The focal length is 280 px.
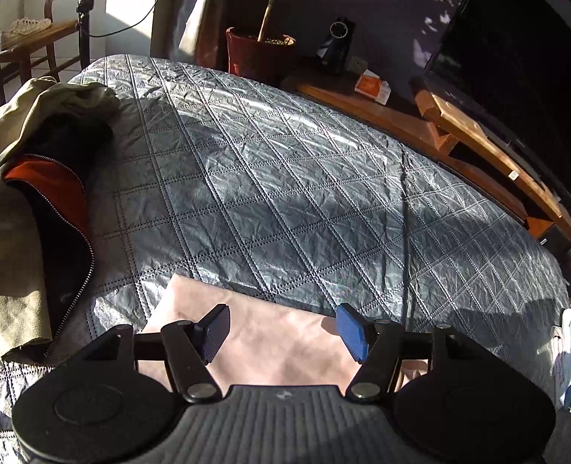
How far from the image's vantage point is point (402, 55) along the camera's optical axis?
3.182 ft

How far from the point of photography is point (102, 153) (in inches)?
10.66

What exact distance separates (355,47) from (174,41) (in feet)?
2.476

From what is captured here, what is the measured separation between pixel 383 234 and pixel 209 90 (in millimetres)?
336

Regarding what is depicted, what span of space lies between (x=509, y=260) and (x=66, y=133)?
0.685 m

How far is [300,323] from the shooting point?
21.4 cm

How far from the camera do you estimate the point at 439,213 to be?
38.3 centimetres

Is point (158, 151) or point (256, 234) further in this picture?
point (158, 151)

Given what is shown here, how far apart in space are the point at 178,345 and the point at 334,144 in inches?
14.76

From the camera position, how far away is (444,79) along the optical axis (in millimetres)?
775

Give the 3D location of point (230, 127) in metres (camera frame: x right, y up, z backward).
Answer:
(-0.074, 0.144, -0.358)

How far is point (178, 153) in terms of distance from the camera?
0.302 m

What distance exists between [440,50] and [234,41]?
0.706 meters

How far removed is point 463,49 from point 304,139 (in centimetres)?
83.0

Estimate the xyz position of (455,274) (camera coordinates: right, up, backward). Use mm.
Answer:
(226, -54, -315)

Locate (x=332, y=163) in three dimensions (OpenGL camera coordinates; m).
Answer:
(0.064, 0.093, -0.369)

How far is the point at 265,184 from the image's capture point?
12.12 inches

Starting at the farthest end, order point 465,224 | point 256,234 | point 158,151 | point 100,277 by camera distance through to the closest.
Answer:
point 465,224 → point 158,151 → point 256,234 → point 100,277

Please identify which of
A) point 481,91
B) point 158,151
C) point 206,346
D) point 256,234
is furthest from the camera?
point 481,91

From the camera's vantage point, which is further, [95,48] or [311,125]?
[95,48]

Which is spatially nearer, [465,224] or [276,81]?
[465,224]

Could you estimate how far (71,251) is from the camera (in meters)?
0.183

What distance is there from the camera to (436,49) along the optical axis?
27.98 inches
